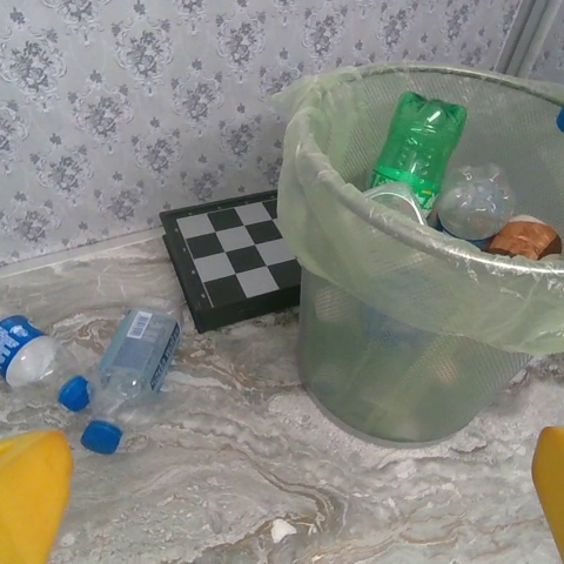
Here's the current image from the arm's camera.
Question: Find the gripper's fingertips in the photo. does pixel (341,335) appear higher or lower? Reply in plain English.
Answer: In the photo, pixel (341,335) appears higher than the gripper's fingertips.

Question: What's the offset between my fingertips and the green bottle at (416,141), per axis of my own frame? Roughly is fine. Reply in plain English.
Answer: Estimate: 92 mm to the right, 16 mm up and 309 mm forward.

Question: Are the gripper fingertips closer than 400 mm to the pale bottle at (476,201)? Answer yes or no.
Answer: Yes

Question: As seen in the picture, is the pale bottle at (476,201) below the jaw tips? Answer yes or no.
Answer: No.

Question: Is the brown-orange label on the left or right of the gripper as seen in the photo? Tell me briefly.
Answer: Right, no doubt.

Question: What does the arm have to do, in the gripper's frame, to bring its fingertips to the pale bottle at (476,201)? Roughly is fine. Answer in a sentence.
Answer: The fingertips will meet the pale bottle at (476,201) after a gripper-frame move of 146 mm to the right, 31 mm down and 304 mm forward.

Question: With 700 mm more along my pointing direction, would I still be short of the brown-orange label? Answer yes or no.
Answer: No

